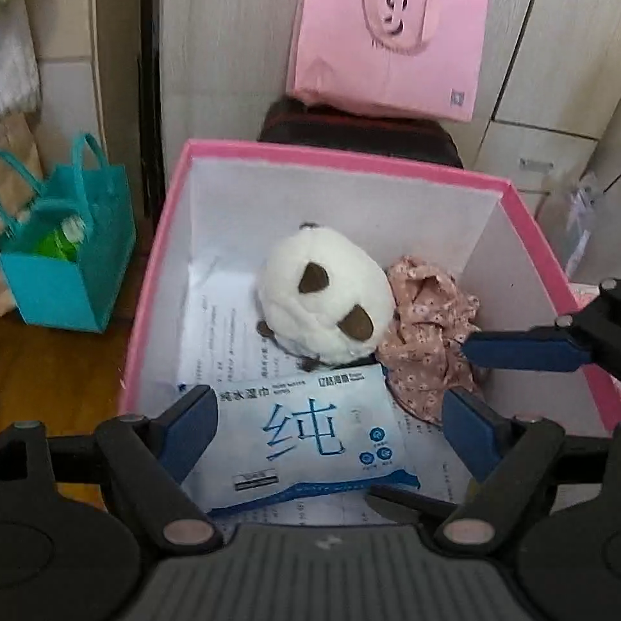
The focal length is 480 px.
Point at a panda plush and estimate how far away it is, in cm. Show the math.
Position in the image: (325, 298)
Endpoints: (268, 256), (377, 345)
Size in pixels = sqrt((377 - 268)^2 + (345 - 256)^2) = 141 px
True size: about 8.0 cm
Distance = focal length * true size / size in pixels = 480 * 8.0 / 141 = 27.2 cm
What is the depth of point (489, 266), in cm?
30.7
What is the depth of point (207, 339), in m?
0.296
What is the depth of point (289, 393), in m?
0.262
